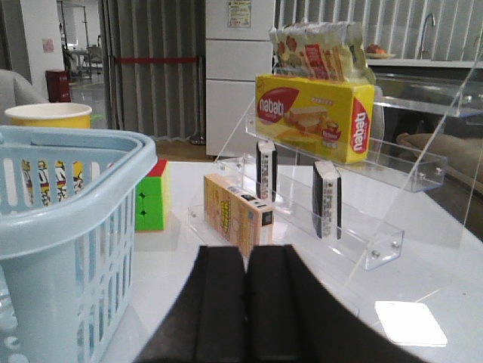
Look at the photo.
Width across the yellow nabati box at 318,116, please.
(a) 9 centimeters
(b) 14 centimeters
(c) 6 centimeters
(d) 21 centimeters
Answer:
a
What's nearer the camera in this picture, the yellow nabati box at 318,116 or the basket at 66,251?
(a) the yellow nabati box
(b) the basket
Answer:
b
